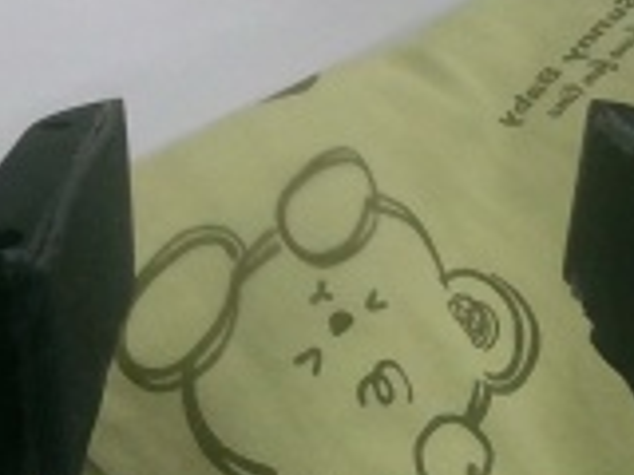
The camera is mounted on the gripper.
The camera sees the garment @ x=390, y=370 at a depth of 18.5cm.
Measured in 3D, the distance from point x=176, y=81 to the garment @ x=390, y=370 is 11.1cm.
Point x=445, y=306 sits 20.2cm from the camera.
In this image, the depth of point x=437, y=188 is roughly 22.5cm.
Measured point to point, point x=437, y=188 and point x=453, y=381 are 5.7cm apart.
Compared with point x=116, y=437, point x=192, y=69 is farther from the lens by 8.6cm.
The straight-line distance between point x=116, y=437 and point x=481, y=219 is 10.8cm.
